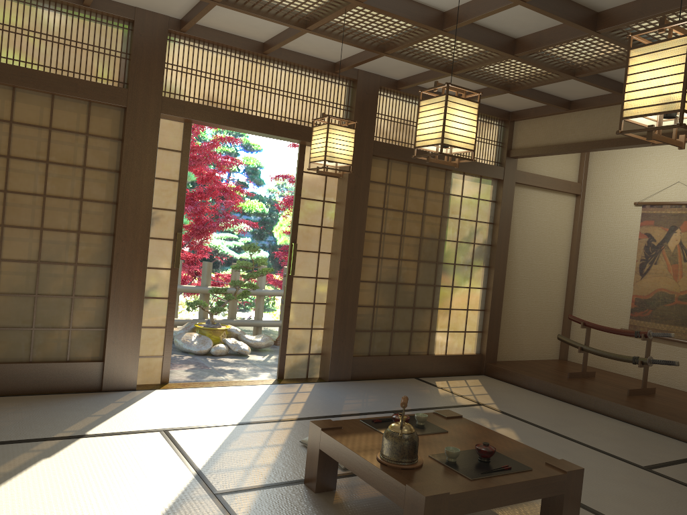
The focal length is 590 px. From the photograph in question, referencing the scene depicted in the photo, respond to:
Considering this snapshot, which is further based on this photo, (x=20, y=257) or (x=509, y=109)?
(x=509, y=109)

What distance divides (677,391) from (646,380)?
1.93ft

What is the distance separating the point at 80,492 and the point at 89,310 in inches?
79.5

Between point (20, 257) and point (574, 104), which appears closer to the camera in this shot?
point (20, 257)

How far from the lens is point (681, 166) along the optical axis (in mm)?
6455

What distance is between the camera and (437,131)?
9.61ft

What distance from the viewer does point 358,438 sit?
10.0 ft

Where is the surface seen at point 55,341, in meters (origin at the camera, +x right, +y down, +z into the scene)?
(-2.20, 0.64, 4.54)

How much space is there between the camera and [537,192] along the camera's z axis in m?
7.12

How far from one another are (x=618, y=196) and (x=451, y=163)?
4.85 meters

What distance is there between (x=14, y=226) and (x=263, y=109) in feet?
7.27

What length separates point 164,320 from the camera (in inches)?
199

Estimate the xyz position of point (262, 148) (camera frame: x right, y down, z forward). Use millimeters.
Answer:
(-1611, -2173, 11859)

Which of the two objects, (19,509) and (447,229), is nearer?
(19,509)

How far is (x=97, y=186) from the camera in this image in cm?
461

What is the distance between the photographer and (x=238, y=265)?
7401 mm

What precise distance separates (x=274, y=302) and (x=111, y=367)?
7.45 metres

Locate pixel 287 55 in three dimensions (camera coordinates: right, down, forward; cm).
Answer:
(-50, -178, 526)

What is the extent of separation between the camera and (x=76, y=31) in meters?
4.46

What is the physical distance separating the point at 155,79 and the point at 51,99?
779 mm

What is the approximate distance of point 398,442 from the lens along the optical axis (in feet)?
8.92

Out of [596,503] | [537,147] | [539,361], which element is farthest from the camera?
[539,361]

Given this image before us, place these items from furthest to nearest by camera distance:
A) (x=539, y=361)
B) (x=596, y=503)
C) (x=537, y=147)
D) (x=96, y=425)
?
1. (x=539, y=361)
2. (x=537, y=147)
3. (x=96, y=425)
4. (x=596, y=503)
